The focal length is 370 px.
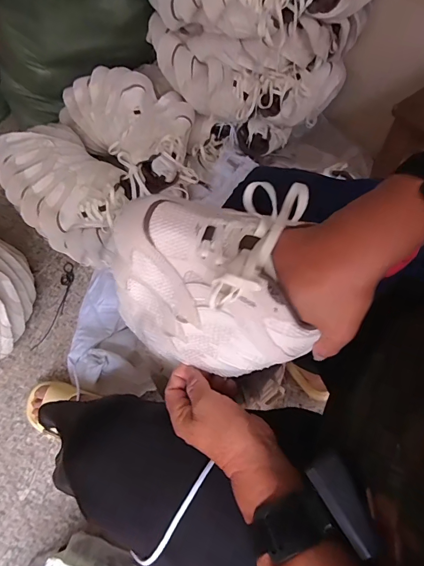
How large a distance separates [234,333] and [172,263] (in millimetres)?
85

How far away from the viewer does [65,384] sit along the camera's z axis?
81.6 cm

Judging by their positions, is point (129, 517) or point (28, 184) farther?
point (28, 184)

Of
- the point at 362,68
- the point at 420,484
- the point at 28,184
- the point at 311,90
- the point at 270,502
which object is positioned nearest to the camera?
the point at 420,484

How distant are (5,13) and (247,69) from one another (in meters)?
0.572

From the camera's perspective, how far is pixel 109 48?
0.918m

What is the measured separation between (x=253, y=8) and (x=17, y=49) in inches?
23.33

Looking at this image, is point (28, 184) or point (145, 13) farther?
point (145, 13)

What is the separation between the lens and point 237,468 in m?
0.315

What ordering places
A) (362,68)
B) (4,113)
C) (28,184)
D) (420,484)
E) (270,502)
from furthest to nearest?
(4,113) → (362,68) → (28,184) → (270,502) → (420,484)

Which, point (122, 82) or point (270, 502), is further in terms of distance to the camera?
point (122, 82)

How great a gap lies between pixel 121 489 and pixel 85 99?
830 millimetres

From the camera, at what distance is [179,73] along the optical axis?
0.796 m

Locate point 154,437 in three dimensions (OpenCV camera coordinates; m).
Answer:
(-0.057, 0.151, 0.370)

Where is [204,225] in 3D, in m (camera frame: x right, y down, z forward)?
(-0.006, -0.052, 0.338)

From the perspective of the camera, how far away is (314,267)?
28.5 centimetres

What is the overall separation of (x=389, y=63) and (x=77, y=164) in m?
0.788

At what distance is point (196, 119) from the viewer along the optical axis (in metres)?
0.891

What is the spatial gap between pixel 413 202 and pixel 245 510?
26.6 cm

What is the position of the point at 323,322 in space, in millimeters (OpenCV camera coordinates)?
(87, 31, 295)

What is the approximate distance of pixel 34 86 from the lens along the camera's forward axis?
1.009 meters

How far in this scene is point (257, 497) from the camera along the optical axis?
0.979 ft

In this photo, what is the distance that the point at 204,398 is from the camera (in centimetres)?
34.4
